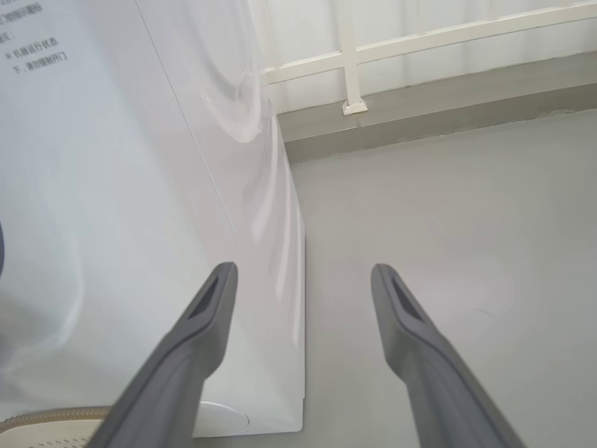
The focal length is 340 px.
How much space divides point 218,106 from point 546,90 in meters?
1.022

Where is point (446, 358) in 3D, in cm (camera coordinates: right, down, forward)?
(3.2, 2.9, 7.2)

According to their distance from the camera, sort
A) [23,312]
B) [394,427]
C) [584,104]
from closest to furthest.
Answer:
[23,312]
[394,427]
[584,104]

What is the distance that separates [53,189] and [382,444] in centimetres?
43.6

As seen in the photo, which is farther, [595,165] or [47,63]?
[595,165]

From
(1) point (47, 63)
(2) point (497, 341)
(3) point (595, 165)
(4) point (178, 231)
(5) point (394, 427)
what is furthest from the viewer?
(3) point (595, 165)

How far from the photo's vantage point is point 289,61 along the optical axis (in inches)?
42.36

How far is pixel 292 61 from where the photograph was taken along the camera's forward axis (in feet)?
3.530

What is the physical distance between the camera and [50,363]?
31.4 centimetres

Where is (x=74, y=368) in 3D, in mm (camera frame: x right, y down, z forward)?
(-222, 143, 320)

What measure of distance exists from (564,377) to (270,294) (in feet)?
1.291

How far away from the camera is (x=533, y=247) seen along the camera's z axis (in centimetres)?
60.4

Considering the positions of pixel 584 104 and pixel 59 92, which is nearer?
pixel 59 92

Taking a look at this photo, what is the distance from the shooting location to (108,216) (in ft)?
0.700

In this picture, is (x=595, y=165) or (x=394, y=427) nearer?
(x=394, y=427)

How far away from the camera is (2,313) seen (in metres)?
0.302

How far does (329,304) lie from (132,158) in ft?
1.547

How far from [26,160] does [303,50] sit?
99.7cm

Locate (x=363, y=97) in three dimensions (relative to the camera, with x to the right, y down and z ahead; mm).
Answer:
(222, -434, 1192)

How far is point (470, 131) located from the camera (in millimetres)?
1001

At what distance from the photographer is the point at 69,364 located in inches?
12.36

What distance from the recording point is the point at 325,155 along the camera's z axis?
1.067m

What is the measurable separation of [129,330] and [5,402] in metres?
0.246
